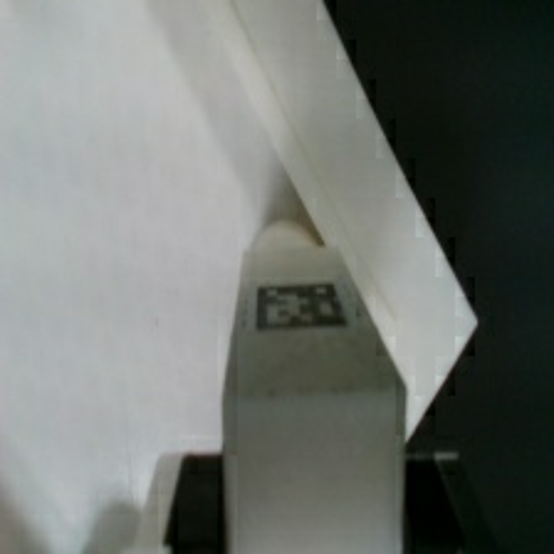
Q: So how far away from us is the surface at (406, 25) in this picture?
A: 5.7 inches.
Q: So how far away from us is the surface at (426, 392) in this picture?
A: 5.2 inches.
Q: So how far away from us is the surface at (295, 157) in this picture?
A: 4.8 inches.
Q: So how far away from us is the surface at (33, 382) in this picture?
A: 6.0 inches.
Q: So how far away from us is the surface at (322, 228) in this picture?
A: 4.9 inches.
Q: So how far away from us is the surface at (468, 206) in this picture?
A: 6.1 inches.
